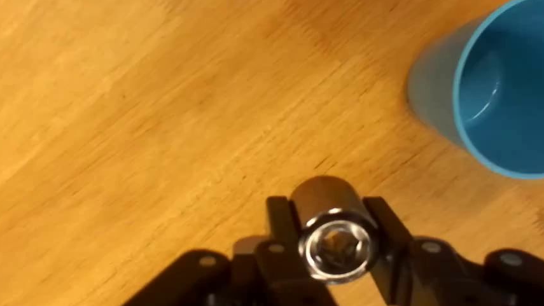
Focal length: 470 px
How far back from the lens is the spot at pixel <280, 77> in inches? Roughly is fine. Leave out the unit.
11
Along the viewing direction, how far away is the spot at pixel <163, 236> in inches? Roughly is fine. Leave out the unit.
11
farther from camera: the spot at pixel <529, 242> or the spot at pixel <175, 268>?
spot at pixel <529, 242>
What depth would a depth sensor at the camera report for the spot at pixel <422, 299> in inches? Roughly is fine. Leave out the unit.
4
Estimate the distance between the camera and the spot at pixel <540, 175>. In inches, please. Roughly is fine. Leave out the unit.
8
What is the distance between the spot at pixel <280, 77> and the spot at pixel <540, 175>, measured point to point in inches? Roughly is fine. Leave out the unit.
6
